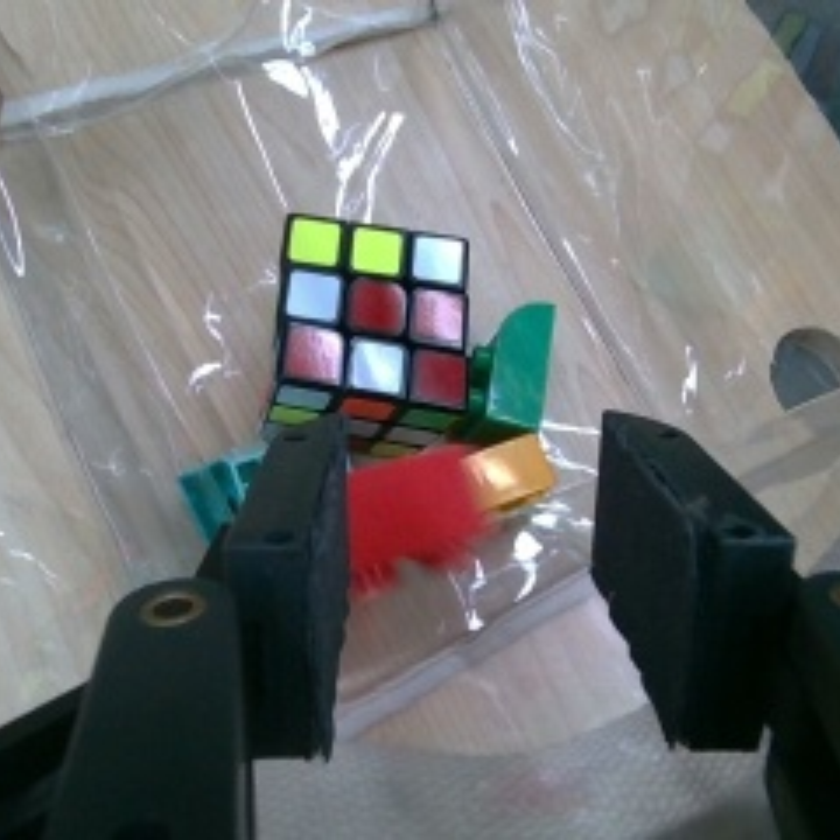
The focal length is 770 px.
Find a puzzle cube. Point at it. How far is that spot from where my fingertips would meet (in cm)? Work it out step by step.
Where the fingertips would meet: pixel (472, 465), depth ≈ 11.2 cm
Puzzle cube: pixel (372, 306), depth ≈ 22.1 cm
Forward = object depth - fingertip depth = 22.1 - 11.2 = 10.9 cm
Right of the fingertips ≈ -2.0 cm
Down from the fingertips ≈ -4.0 cm
Distance = √(forward² + right² + down²) = √(10.9² + (-2.0)² + (-4.0)²) = 11.8 cm
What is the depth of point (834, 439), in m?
0.314
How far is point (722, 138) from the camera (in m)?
0.346
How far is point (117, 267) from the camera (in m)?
0.268
